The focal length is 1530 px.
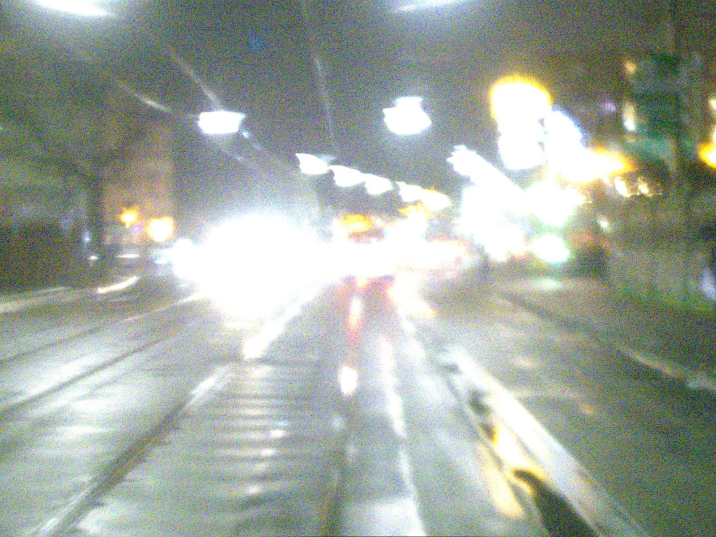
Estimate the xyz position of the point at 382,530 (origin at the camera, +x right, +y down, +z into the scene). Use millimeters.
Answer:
(131, 1385, 8151)

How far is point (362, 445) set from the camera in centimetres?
1205

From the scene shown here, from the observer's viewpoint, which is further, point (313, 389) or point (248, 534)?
point (313, 389)

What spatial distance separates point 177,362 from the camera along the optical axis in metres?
20.1

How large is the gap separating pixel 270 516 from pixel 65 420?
4981 mm

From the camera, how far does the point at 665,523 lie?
852 centimetres

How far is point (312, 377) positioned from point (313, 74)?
719 inches

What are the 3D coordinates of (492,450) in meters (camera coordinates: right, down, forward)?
(1.04, 1.40, 11.87)

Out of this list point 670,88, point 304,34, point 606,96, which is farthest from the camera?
point 606,96

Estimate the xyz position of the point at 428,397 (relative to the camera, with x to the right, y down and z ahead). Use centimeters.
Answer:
(74, 133, 1595)

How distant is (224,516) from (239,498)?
77 cm

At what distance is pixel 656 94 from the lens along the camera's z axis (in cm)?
3217

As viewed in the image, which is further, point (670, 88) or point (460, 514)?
point (670, 88)

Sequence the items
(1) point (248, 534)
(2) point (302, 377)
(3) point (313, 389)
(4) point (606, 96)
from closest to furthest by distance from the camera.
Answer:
(1) point (248, 534)
(3) point (313, 389)
(2) point (302, 377)
(4) point (606, 96)

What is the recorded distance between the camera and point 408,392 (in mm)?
16215

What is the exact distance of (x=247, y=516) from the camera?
28.7ft

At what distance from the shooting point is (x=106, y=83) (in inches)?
2160

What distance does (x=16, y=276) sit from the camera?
59068mm

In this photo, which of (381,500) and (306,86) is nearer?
(381,500)

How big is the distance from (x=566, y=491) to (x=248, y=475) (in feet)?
7.30

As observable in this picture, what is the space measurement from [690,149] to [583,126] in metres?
32.3

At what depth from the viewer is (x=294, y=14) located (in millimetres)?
35148

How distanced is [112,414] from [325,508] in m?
5.42
